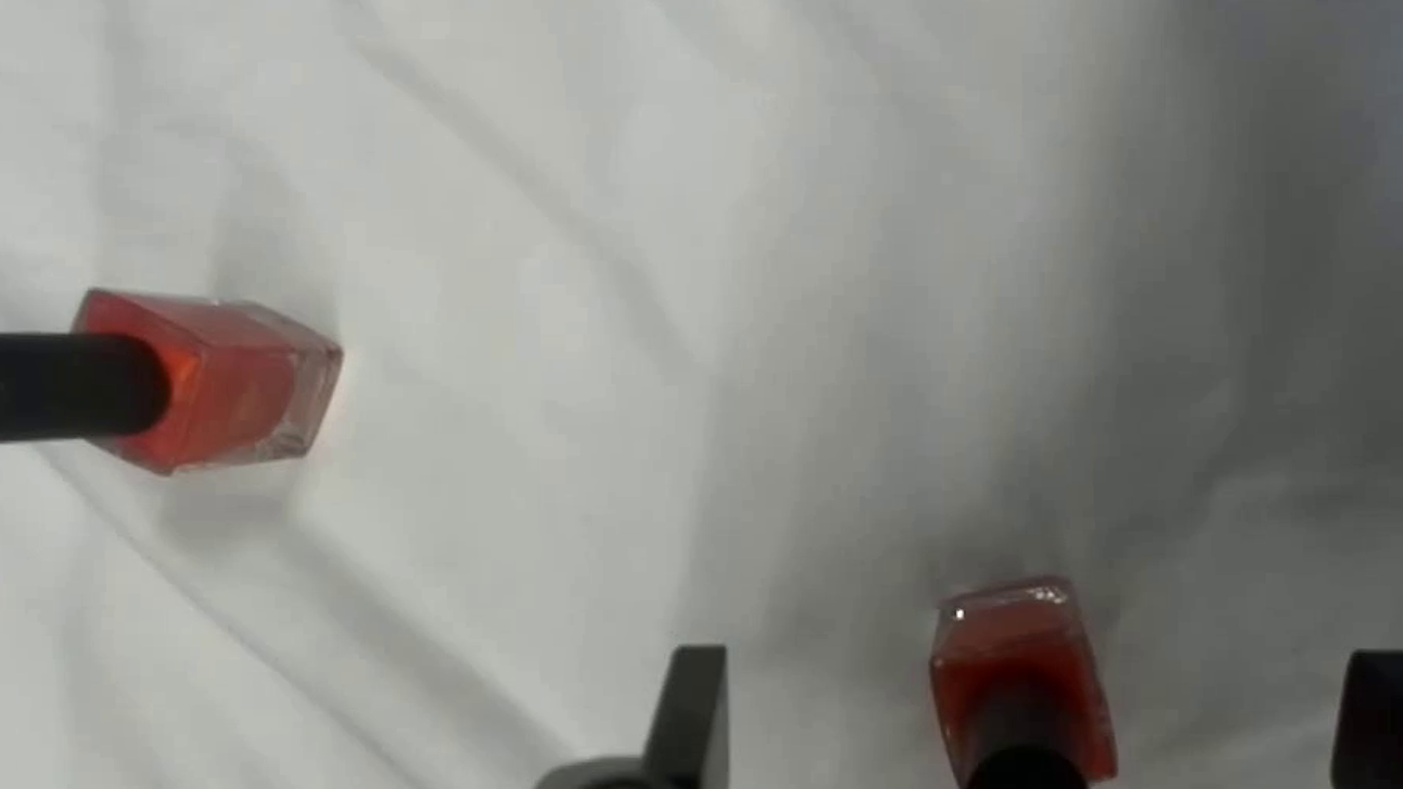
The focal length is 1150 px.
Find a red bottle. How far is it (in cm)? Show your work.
Position in the image: (180, 378)
Endpoints: (110, 450), (123, 294)
Size in the image = sqrt((123 - 110)^2 + (450 - 294)^2) = 157 px
Real size: about 2.8 cm
Depth = focal length * real size / size in the image = 1150 * 2.8 / 157 = 20.5 cm
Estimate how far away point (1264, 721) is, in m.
0.224
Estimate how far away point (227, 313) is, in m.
0.225
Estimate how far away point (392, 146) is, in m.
0.229
